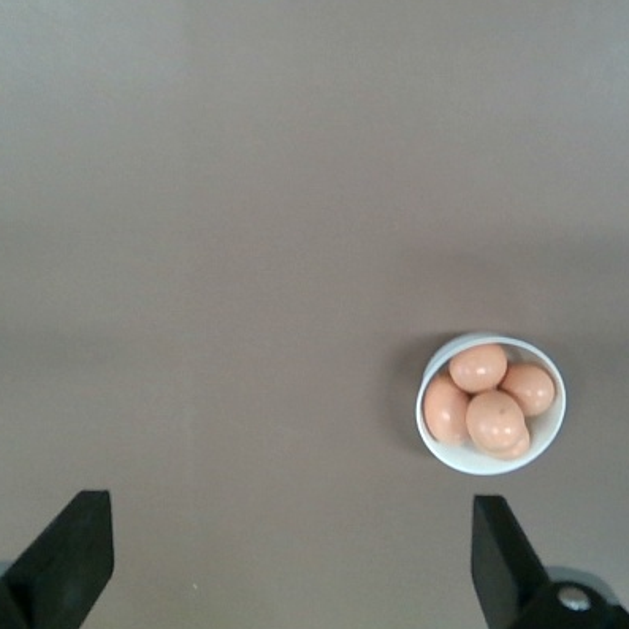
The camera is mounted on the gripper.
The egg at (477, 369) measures 44 mm across.
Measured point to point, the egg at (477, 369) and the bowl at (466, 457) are 78 mm apart.
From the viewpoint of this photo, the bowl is 496 mm away.
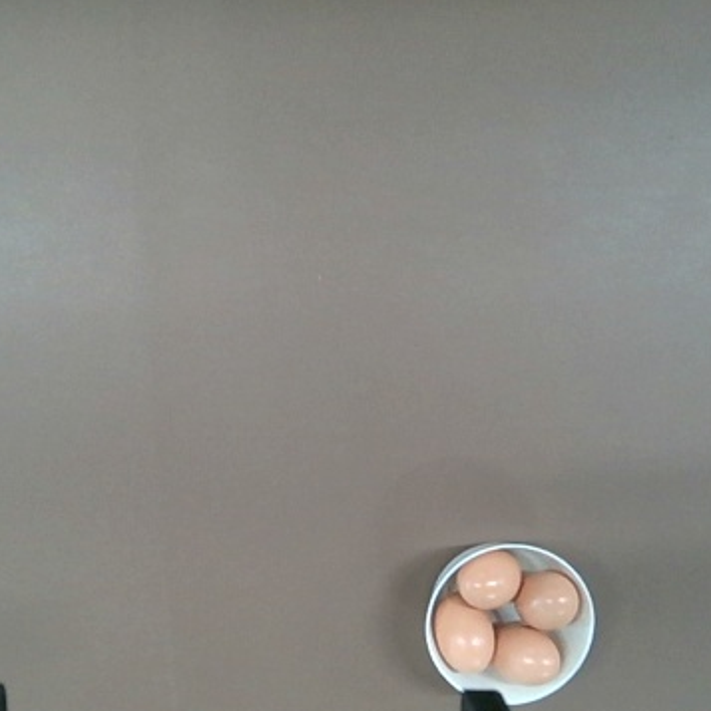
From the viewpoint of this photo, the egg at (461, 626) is 540 mm away.
